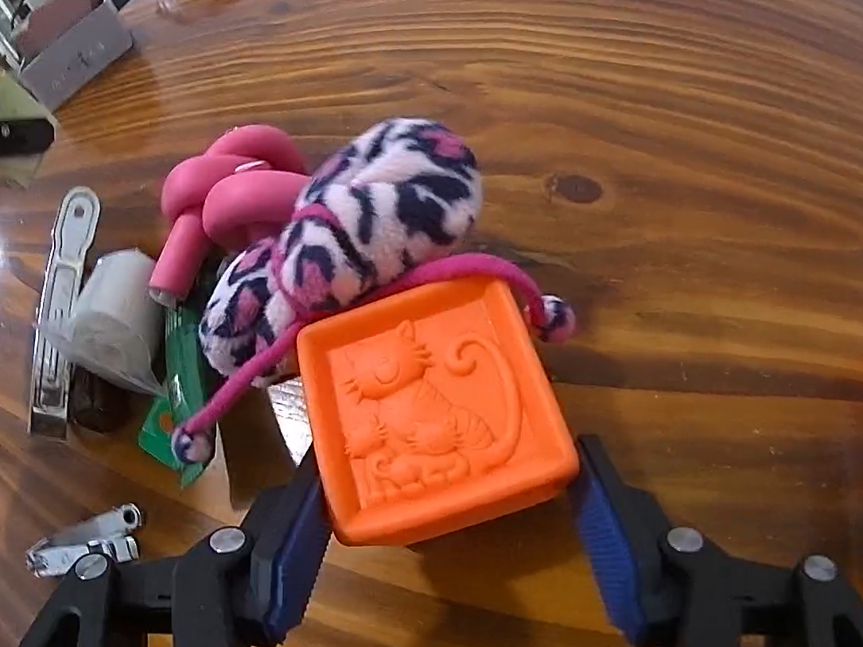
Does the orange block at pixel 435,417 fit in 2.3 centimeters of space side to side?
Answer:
No.
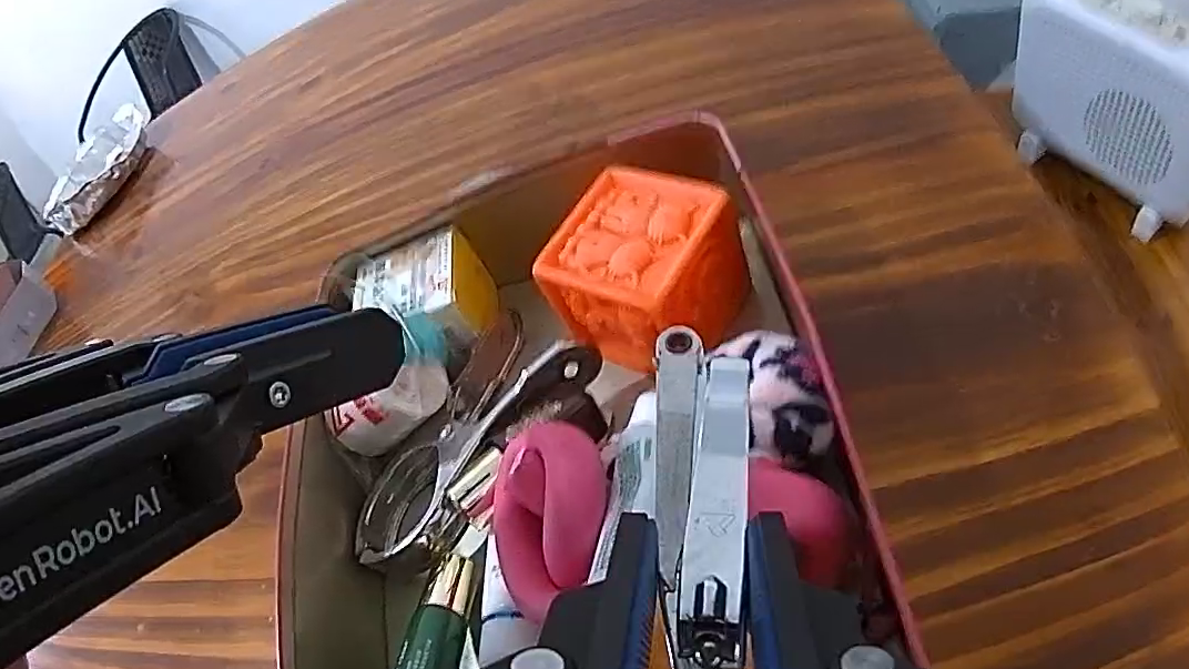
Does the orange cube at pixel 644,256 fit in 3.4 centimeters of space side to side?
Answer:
No.
